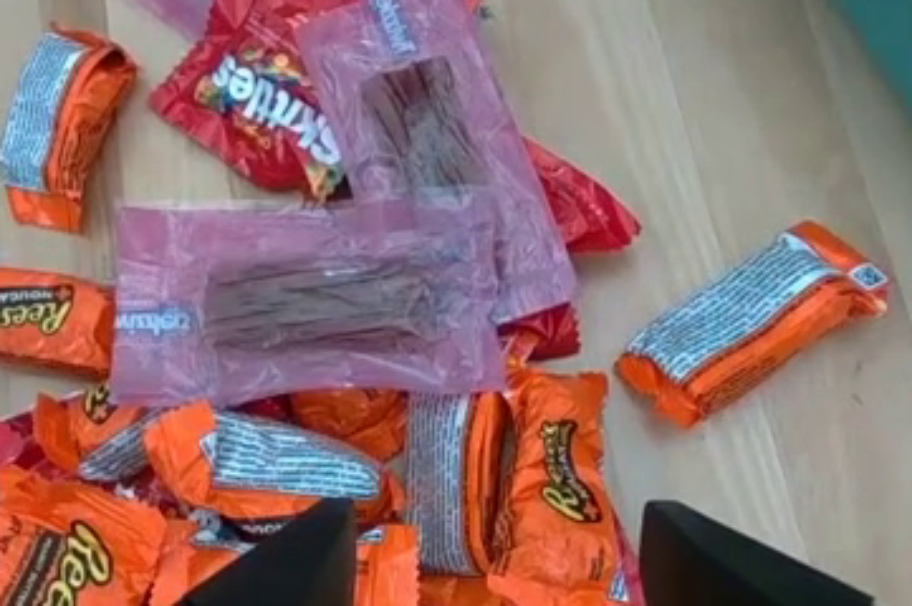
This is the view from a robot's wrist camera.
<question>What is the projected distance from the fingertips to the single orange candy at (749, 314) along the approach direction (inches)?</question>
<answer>4.9 inches.</answer>
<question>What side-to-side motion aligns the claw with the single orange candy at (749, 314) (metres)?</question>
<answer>Right 0.079 metres.</answer>
